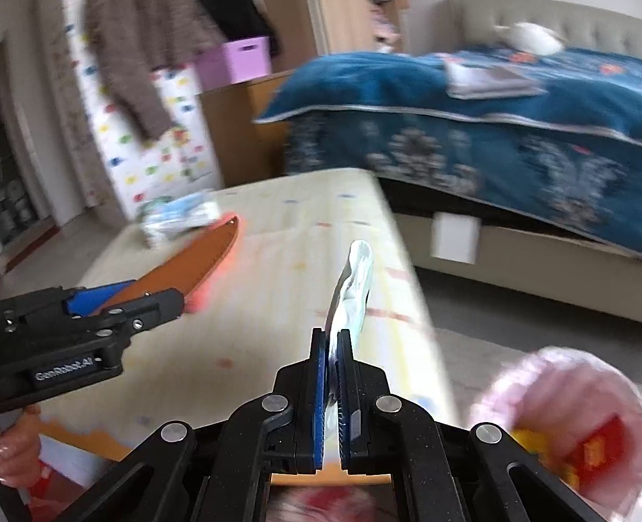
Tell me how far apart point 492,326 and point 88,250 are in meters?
2.070

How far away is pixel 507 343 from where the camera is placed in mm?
648

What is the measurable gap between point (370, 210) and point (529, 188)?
28.6 cm

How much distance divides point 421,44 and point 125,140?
7.149 ft

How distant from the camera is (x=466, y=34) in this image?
169.2 centimetres

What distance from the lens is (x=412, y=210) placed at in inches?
25.24

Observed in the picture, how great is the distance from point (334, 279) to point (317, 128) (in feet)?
1.532

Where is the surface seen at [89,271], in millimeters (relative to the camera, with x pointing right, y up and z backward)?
(-371, -17, -421)

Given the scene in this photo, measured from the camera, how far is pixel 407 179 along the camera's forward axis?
0.597 m

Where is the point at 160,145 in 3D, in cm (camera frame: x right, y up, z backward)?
(-82.3, 58.8, -142.8)

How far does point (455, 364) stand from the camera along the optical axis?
64.5 centimetres

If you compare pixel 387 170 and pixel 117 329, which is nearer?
pixel 117 329

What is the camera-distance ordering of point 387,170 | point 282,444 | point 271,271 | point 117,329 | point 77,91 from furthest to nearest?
point 77,91 > point 387,170 > point 271,271 > point 117,329 > point 282,444

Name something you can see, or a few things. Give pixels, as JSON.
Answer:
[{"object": "pink bin", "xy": [576, 428]}]

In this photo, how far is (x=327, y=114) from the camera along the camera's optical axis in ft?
2.021

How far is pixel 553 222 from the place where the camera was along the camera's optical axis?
452 millimetres

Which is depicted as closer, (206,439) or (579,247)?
(206,439)

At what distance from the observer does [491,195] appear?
0.508 m
